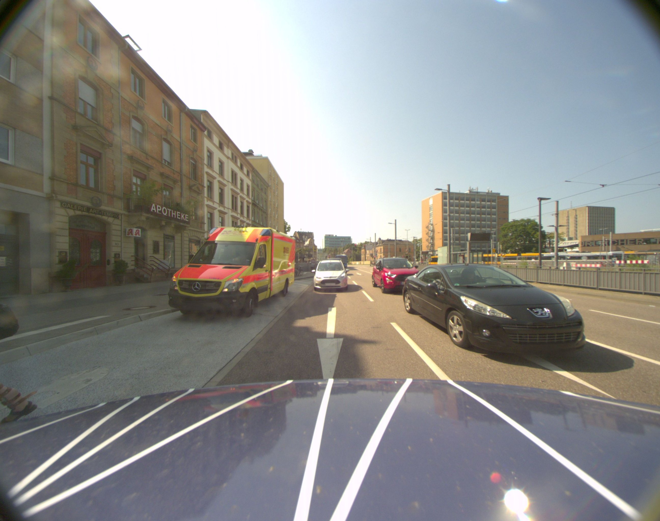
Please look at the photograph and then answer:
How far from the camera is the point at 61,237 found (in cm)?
1119

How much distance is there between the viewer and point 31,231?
10272 millimetres

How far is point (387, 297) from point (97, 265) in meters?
16.7

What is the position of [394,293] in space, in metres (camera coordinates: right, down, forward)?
(2.93, 1.44, 10.83)

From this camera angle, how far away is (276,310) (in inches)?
312

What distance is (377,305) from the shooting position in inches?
333

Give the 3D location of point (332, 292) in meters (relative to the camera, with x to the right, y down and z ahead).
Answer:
(0.04, 1.53, 12.11)

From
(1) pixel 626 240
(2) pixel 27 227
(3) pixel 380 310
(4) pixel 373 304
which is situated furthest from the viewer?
(1) pixel 626 240

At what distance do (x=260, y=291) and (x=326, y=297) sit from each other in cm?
410

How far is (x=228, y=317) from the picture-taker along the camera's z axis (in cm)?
552

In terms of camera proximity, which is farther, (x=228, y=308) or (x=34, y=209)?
(x=34, y=209)

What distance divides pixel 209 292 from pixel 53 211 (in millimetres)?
11988

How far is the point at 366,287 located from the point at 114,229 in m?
15.5

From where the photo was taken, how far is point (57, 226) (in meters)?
11.0

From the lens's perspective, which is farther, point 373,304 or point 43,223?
point 43,223

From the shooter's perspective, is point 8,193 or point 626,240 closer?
point 8,193

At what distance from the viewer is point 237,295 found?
577cm

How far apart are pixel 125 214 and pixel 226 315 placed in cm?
1452

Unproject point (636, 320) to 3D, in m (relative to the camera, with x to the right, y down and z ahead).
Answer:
(8.08, 1.53, 6.14)

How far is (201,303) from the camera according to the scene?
5.40m

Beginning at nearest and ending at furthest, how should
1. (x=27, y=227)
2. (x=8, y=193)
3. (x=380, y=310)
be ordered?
(x=380, y=310), (x=8, y=193), (x=27, y=227)

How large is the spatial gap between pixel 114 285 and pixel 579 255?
240 feet

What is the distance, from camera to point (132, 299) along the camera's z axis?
9.93 meters
